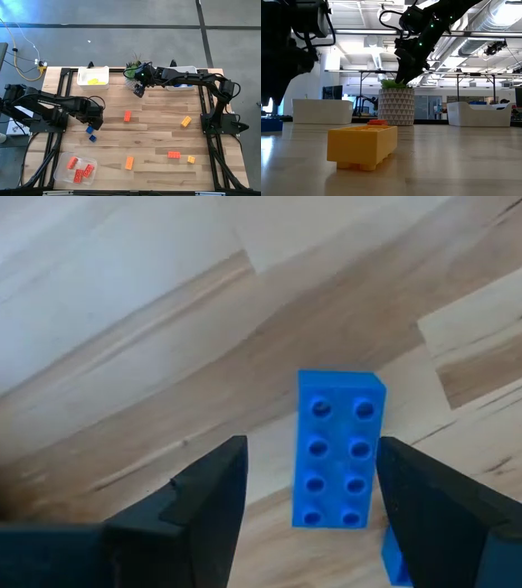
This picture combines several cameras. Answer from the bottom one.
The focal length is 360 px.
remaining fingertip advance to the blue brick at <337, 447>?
19 millimetres
